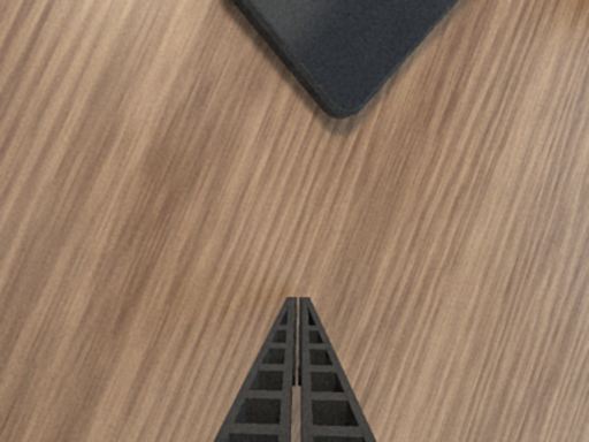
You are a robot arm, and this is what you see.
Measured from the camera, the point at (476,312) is 16.3 cm away.
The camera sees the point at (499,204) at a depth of 16.2 cm.
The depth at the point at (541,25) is 16.2 cm.
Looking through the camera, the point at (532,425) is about 18.7 cm away.
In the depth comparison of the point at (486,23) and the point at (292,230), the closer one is the point at (292,230).
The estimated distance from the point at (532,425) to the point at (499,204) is 13.1 cm.
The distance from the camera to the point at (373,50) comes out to 12.0 cm.
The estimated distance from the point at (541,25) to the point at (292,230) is 16.2 cm.
